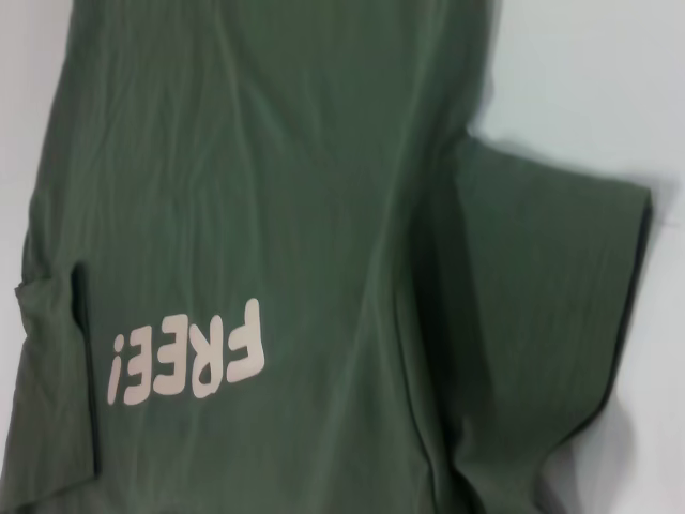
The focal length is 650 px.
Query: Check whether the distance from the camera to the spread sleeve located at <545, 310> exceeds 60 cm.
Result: no
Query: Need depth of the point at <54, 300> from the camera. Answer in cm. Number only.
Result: 56.2
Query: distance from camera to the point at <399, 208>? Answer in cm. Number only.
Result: 32.7
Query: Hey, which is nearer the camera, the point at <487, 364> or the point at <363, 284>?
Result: point at <487, 364>
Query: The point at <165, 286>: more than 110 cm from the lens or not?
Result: no
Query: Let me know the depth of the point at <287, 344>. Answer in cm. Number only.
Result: 36.6
